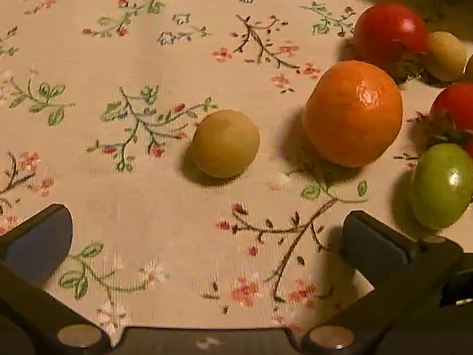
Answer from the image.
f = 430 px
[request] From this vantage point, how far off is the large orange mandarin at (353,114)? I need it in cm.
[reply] 15 centimeters
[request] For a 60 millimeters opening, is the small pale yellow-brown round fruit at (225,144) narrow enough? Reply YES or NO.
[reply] YES
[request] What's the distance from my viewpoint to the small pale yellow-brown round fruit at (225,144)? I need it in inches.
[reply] 6 inches
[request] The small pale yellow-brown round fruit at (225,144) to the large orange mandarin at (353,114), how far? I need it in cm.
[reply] 5 centimeters
